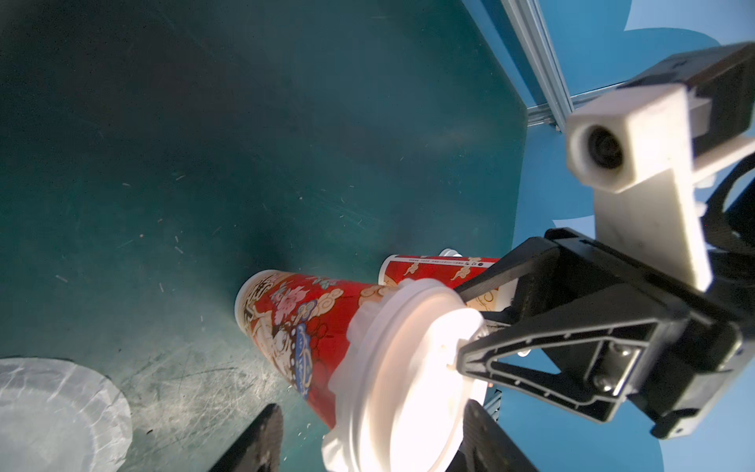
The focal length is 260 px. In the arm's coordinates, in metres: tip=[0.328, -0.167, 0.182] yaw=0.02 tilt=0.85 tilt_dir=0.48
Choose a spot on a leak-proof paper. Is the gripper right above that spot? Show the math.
Leak-proof paper: at (354, 327)
Going straight down, the gripper lands at: (370, 402)
Gap right in the image ~ 0.009 m, ignoring height (the point only appears left of the landing spot because of the viewpoint)
Gap up in the image ~ 0.020 m
Image right, in the arm's axes = (cos(yaw), sin(yaw)) = (cos(0.02), sin(0.02)) = (1.000, 0.020)
Image up, in the arm's axes = (-sin(yaw), cos(yaw)) = (-0.020, 1.000)
Move = gap right * image right + gap up * image up = 0.009 * (1.000, 0.020) + 0.020 * (-0.020, 1.000) = (0.009, 0.020) m
New position = tip + move = (0.328, -0.167) + (0.009, 0.020) = (0.337, -0.147) m
Distance to move = sqrt(0.009**2 + 0.020**2) = 0.022 m
Lined up (within 0.02 m)? 0.022 >= 0.02, so no
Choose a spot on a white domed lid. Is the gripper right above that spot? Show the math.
White domed lid: at (408, 368)
Going straight down, the gripper lands at: (370, 402)
Gap right in the image ~ 0.012 m
Gap up in the image ~ 0.011 m
Image right, in the arm's axes = (cos(yaw), sin(yaw)) = (cos(0.02), sin(0.02)) = (1.000, 0.020)
Image up, in the arm's axes = (-sin(yaw), cos(yaw)) = (-0.020, 1.000)
Move = gap right * image right + gap up * image up = 0.012 * (1.000, 0.020) + 0.011 * (-0.020, 1.000) = (0.012, 0.011) m
New position = tip + move = (0.328, -0.167) + (0.012, 0.011) = (0.340, -0.156) m
Distance to move = sqrt(0.012**2 + 0.011**2) = 0.016 m
Lined up (within 0.02 m)? 0.016 < 0.02, so yes
